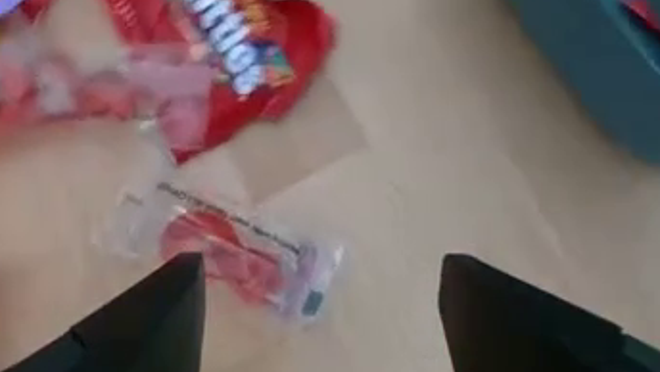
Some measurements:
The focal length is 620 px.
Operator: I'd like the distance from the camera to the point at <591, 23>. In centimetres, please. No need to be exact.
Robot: About 21 cm
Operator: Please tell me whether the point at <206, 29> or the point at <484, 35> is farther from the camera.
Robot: The point at <484, 35>
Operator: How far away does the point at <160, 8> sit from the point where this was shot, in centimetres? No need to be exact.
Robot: About 21 cm
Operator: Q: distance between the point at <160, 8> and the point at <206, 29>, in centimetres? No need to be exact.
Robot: About 2 cm
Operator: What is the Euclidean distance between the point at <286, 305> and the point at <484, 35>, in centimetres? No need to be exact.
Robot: About 13 cm
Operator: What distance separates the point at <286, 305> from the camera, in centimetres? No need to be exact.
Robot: About 22 cm
